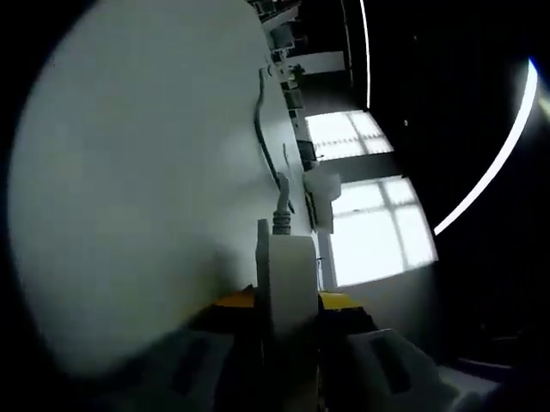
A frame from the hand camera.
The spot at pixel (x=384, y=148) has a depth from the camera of 356 centimetres.
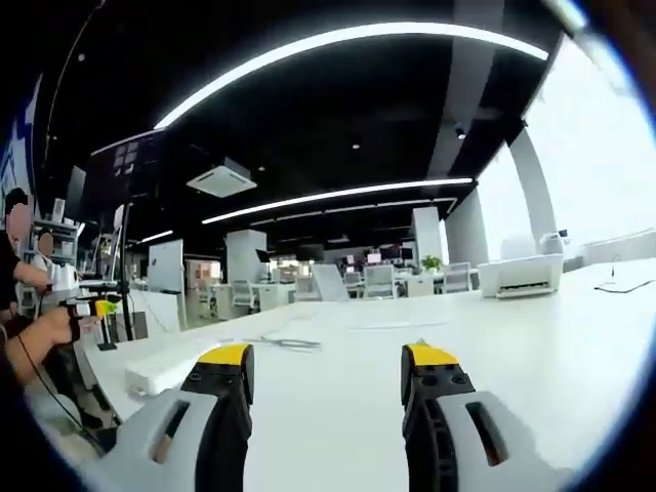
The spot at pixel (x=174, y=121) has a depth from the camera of 163 centimetres.
